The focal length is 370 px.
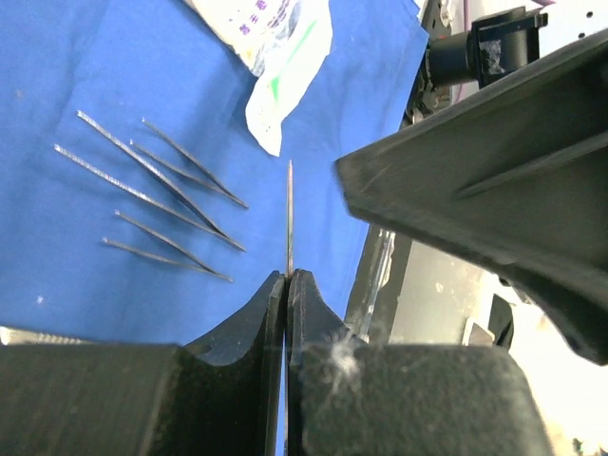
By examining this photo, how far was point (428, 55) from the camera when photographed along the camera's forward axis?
48.5 cm

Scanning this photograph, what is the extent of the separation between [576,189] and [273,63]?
8.67 inches

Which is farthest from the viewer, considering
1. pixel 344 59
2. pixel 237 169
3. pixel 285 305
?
pixel 344 59

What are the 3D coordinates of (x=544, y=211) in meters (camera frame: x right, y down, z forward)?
(0.063, -0.006, 0.098)

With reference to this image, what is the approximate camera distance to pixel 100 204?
0.20 m

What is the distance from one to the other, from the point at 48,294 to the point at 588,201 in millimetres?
223

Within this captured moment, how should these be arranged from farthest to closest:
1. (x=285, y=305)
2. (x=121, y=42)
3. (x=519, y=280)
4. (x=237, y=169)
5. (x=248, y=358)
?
1. (x=237, y=169)
2. (x=121, y=42)
3. (x=519, y=280)
4. (x=285, y=305)
5. (x=248, y=358)

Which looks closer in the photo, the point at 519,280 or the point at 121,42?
the point at 519,280

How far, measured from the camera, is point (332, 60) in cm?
34.4

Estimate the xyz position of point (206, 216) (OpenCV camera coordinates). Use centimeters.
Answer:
(-6.6, -1.1, 24.3)

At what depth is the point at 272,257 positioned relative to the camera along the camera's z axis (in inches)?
11.96

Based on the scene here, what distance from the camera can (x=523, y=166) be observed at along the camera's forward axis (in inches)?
3.83

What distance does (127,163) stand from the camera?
20.8 centimetres

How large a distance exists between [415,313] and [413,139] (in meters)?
0.46

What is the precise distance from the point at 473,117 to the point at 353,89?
11.50 inches

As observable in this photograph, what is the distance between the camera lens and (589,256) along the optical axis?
9.5 centimetres

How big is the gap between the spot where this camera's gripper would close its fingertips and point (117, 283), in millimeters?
116

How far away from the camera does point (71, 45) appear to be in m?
0.18

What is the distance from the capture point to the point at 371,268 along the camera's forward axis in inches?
16.82

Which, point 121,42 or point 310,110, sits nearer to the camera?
point 121,42

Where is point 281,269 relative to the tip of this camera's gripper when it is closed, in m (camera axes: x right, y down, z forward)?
(-0.014, 0.012, 0.163)

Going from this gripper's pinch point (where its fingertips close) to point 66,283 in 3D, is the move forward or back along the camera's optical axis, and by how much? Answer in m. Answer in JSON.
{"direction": "forward", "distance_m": 0.039}

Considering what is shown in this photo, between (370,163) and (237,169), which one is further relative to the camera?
(237,169)

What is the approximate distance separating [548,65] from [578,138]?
21 millimetres

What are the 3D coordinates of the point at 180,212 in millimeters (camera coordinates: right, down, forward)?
(-80, -13, 234)

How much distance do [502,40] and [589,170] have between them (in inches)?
15.75

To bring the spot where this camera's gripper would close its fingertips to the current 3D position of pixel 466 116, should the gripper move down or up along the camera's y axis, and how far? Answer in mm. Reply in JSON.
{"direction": "up", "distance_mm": 51}
